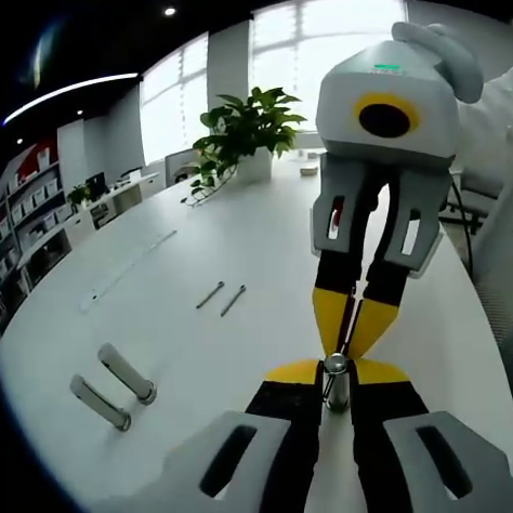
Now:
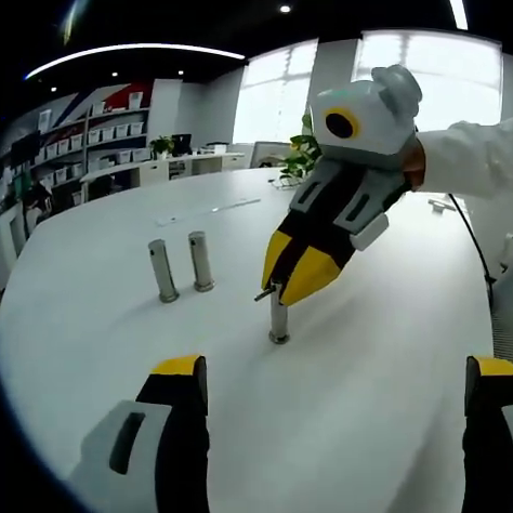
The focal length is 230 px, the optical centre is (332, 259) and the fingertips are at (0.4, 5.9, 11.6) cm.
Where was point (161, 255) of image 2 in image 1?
[87, 393]
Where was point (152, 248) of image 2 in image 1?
[74, 391]
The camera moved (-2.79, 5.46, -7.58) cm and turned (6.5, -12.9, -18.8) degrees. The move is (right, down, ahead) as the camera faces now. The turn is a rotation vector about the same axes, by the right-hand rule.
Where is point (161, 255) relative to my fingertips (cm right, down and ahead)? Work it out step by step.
Match in image 1: (87, 393)
Lens distortion: too large to triangulate
Estimated depth ≈ 18.4 cm
Right of the camera ≈ -17.2 cm
Down from the camera ≈ -0.5 cm
Offset = (right, down, depth) − fingertips = (-17.2, -0.5, 18.4) − (0.4, 5.9, 11.6) = (-17.6, -6.4, 6.8) cm
If I closed now, would that point be between the fingertips? no
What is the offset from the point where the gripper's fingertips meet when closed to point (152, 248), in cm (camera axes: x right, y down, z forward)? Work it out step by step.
Match in image 1: (74, 391)
Lens distortion: too large to triangulate
Estimated depth ≈ 17.4 cm
Right of the camera ≈ -17.7 cm
Down from the camera ≈ -1.1 cm
Offset = (right, down, depth) − fingertips = (-17.7, -1.1, 17.4) − (0.4, 5.9, 11.6) = (-18.1, -7.0, 5.8) cm
If I closed now, would that point be between the fingertips? no
